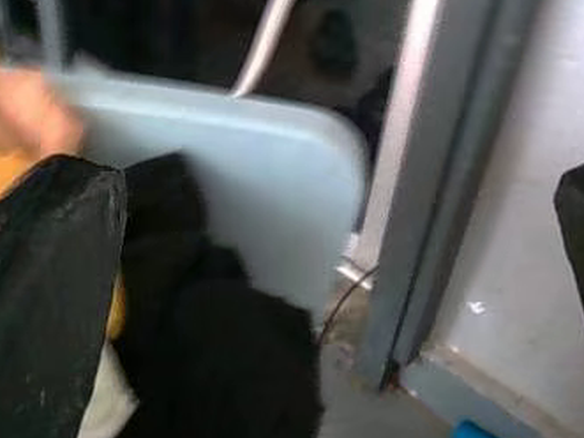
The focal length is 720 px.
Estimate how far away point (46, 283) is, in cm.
7.1
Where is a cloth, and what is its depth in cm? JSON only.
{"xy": [217, 359], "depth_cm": 29.8}
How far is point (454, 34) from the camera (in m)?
0.675
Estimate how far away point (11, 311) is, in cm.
6.4
